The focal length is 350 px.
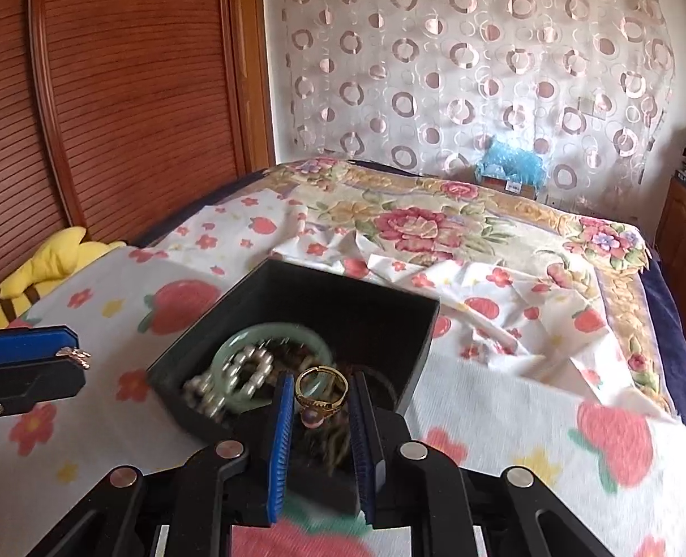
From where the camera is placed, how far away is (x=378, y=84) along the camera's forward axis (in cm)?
177.5

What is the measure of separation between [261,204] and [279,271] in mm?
844

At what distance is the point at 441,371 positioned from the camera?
234mm

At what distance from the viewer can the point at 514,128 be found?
1608 millimetres

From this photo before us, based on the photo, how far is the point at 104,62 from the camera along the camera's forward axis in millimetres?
632

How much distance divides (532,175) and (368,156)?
3.214 feet

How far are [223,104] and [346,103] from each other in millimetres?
1023

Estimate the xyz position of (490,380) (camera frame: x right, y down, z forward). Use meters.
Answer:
(0.105, 0.071, 0.224)

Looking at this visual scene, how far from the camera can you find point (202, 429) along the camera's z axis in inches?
6.35

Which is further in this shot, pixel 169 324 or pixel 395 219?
pixel 395 219

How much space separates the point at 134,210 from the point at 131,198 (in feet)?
0.122

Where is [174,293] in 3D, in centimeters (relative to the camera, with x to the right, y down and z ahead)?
(-16.5, 1.3, 31.6)

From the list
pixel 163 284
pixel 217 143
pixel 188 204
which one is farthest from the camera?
pixel 217 143

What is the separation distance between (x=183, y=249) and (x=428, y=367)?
2.265 ft

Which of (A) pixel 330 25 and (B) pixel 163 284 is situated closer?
(B) pixel 163 284

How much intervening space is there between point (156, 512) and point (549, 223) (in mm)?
1241

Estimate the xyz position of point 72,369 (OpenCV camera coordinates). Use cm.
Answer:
(-10.0, 3.3, 9.8)

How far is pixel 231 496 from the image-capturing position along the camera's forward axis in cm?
6.4

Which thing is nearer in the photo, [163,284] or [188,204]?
[163,284]

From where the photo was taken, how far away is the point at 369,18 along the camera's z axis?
1.556 meters

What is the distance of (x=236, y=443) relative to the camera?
0.076 meters

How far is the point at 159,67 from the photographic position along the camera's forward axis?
80.6 cm

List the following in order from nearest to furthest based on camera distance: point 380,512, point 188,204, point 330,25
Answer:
point 380,512 → point 188,204 → point 330,25
